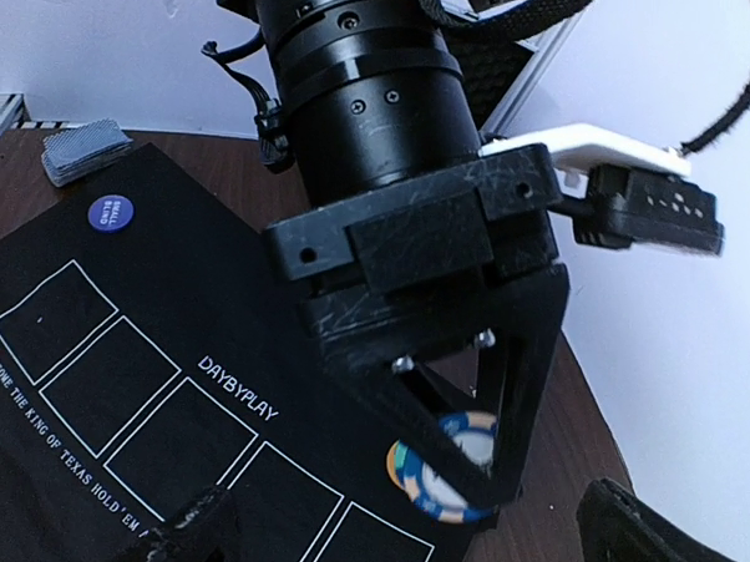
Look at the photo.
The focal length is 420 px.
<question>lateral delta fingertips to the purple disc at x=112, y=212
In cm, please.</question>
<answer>Best guess: 28.0 cm to the left.</answer>
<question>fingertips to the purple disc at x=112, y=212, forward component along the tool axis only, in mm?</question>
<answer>About 272 mm along the axis.</answer>
